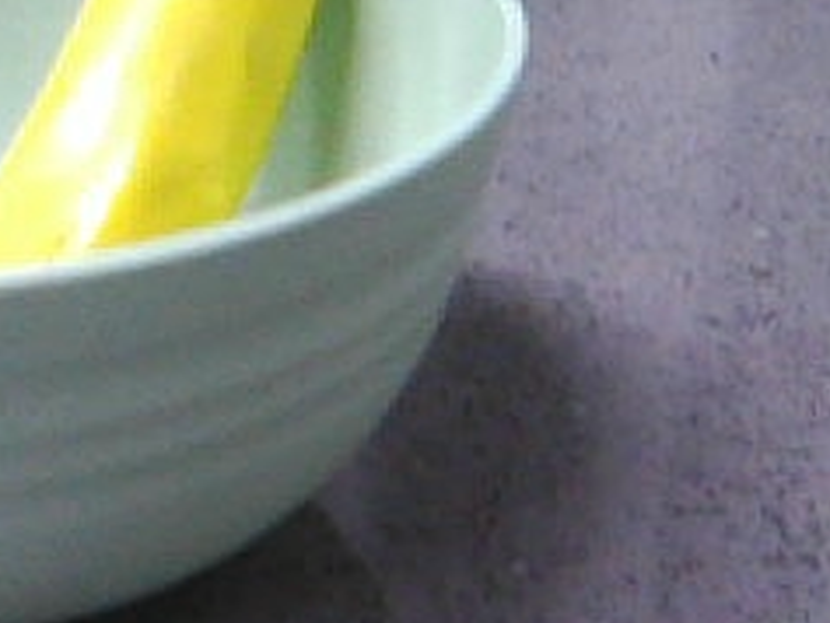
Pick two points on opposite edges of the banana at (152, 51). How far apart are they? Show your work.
Physical size: about 4.1 cm
Edge pixels: (81, 11), (277, 121)
Size in pixels = sqrt((277 - 81)^2 + (121 - 11)^2) = 225 px
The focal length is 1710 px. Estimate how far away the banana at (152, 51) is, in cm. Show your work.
Depth = focal length * physical size / size in pixels = 1710 * 4.1 / 225 = 31.2 cm
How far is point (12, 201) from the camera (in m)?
0.304
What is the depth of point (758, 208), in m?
0.437
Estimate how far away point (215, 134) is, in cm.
31.0
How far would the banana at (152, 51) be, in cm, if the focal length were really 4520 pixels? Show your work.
Depth = focal length * physical size / size in pixels = 4520 * 4.1 / 225 = 82.4 cm
